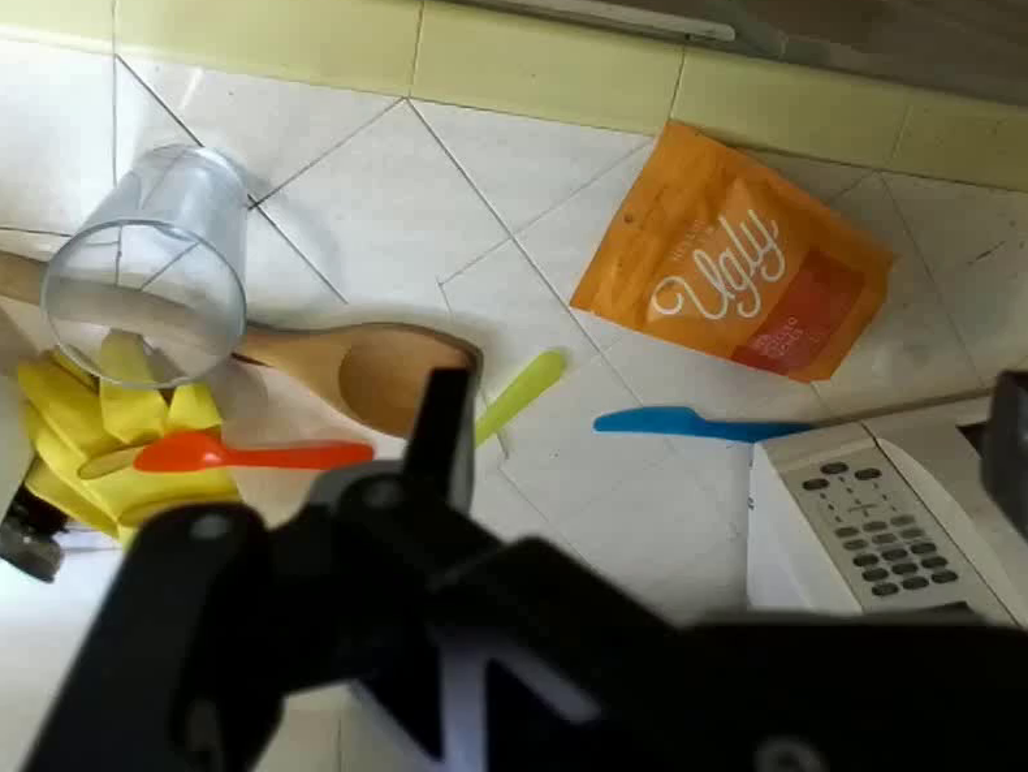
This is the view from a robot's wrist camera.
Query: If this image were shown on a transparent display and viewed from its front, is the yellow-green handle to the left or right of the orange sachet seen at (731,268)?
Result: left
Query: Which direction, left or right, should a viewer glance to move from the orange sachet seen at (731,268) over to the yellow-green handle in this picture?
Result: left
